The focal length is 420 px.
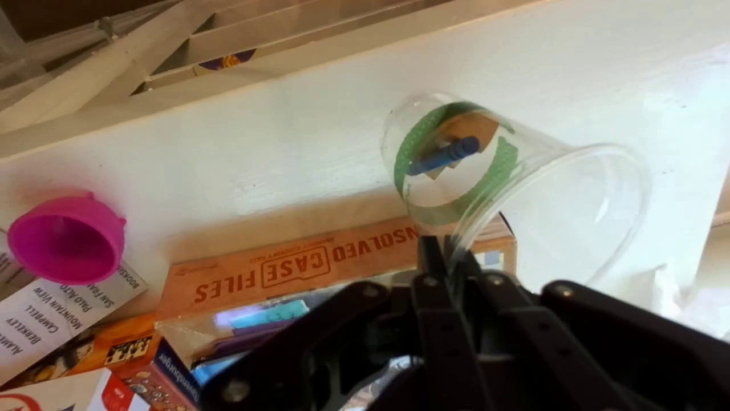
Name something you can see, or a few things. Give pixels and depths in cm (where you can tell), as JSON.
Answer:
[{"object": "blue stick", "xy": [445, 156]}, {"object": "pink cup", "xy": [67, 240], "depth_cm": 27.8}, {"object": "white ledge", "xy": [251, 148], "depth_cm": 26.9}, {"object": "clear cup", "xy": [516, 180]}, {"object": "orange box", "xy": [308, 251], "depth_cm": 30.2}]

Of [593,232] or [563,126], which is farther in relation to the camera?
[593,232]

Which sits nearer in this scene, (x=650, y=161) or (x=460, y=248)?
(x=460, y=248)

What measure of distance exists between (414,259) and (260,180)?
4.59 inches

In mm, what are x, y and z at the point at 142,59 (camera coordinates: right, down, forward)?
(-336, -222, 622)

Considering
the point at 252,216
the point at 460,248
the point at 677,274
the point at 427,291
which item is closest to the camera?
the point at 427,291

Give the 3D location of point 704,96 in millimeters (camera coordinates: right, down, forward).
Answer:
(232, -77, 289)

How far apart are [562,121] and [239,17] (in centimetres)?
99.6

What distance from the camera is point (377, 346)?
12.1 cm

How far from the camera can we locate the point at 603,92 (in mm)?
279

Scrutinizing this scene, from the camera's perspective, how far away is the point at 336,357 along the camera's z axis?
10.2 centimetres

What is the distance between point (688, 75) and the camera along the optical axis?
0.28 meters

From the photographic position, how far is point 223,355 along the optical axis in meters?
0.30

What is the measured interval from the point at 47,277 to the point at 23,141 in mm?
88

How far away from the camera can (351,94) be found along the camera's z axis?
256 millimetres

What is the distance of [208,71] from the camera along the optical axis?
0.59m

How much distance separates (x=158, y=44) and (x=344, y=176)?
1.941 feet

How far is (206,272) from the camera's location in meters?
0.30
